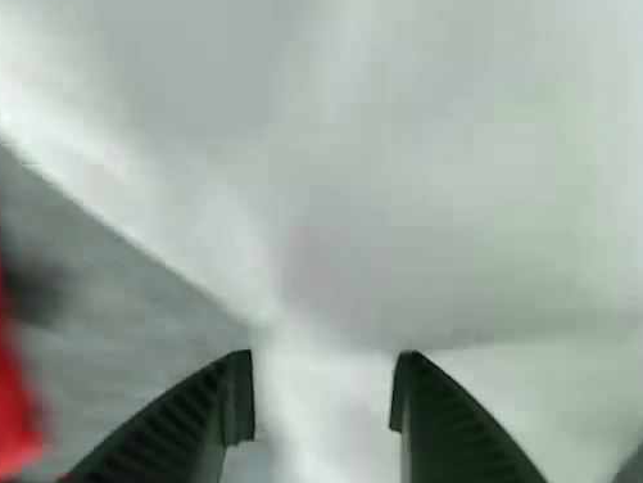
From this vantage point, how far off is the spot at (x=426, y=107)? Roughly is fine. Answer: Roughly 13cm.
From this vantage point, how far off is the spot at (x=360, y=66)? Roughly is fine. Answer: Roughly 13cm.
From this vantage point, how far off is the spot at (x=122, y=326)? Roughly is fine. Answer: Roughly 15cm.
From this vantage point, how far off is the spot at (x=358, y=193)? Roughly is fine. Answer: Roughly 14cm.
From this vantage point, how far off is the spot at (x=430, y=328)? Roughly is fine. Answer: Roughly 15cm.
